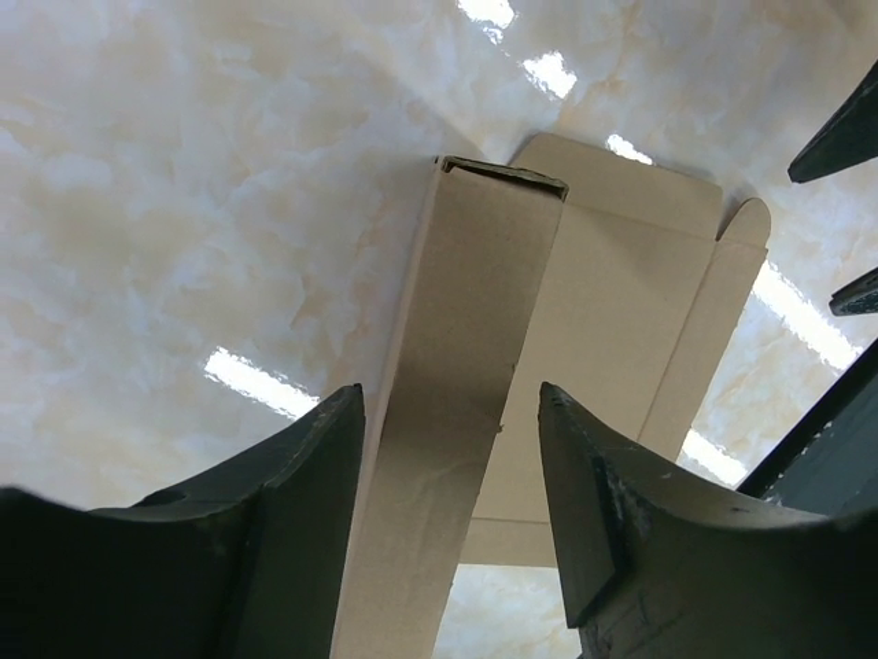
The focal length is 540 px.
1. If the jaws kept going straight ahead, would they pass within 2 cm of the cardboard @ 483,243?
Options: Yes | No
No
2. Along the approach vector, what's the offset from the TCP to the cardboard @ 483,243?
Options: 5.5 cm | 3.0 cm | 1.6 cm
1.6 cm
